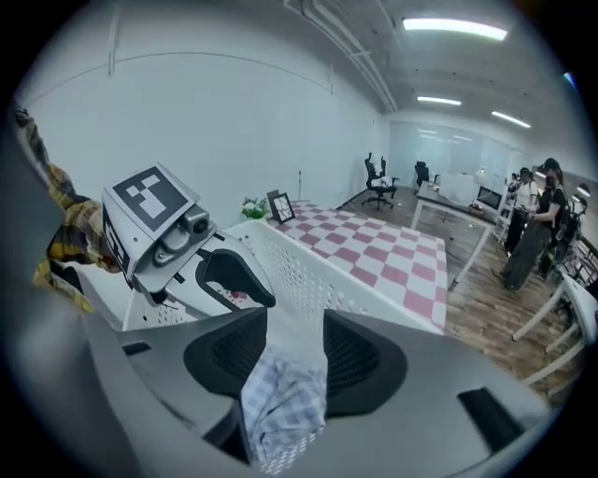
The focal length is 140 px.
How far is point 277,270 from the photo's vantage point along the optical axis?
264 millimetres

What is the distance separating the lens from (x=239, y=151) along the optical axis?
3.412ft

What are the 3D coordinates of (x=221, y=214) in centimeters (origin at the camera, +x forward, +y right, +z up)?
(112.8, -66.0, 20.0)

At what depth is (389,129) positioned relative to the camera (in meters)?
3.53

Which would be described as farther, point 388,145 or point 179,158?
point 388,145

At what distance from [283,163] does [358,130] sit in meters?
2.19

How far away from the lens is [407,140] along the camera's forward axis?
10.689 feet

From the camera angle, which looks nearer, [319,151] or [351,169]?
[319,151]

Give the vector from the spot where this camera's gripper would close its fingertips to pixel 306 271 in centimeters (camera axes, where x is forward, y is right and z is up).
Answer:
(8.7, 2.0, 0.5)

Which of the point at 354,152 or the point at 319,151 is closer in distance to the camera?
the point at 319,151

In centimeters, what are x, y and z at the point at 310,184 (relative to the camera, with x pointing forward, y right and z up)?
(184.3, 17.7, 72.3)

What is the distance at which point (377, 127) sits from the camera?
3.01m

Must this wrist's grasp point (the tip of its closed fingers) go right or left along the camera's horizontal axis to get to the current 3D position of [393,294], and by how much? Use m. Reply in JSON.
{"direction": "right", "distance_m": 0.264}

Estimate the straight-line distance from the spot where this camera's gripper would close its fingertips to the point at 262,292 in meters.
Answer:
0.05

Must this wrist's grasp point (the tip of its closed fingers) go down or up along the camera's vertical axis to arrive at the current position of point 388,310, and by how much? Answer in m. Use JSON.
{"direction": "down", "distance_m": 0.023}

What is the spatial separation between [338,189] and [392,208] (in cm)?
129.6

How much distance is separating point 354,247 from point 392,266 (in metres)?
0.15

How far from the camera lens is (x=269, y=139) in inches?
46.88

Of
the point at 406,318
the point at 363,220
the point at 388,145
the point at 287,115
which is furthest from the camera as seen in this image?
the point at 388,145

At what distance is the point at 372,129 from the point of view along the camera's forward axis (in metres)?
2.82

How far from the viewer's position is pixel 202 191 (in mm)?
944

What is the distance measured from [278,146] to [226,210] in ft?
2.75

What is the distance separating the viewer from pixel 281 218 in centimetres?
73.1

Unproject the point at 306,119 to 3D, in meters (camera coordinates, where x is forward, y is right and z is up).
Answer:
(1.403, 0.112, 1.420)

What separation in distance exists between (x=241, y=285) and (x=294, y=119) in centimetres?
178.0

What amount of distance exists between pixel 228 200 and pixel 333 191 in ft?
5.81

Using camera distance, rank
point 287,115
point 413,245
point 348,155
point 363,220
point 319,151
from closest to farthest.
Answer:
point 413,245, point 363,220, point 287,115, point 319,151, point 348,155
